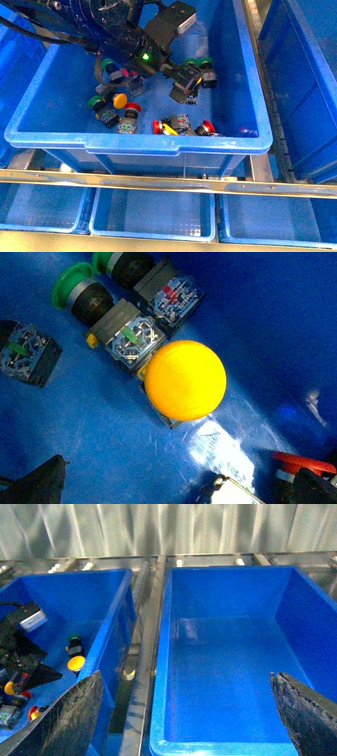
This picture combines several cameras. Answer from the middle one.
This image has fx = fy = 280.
- the yellow button @ x=184, y=380 breadth (cm): 3.7
- the yellow button @ x=184, y=380 observed depth (cm): 12.4
- range to the green-capped button @ x=80, y=288 (cm): 17.9
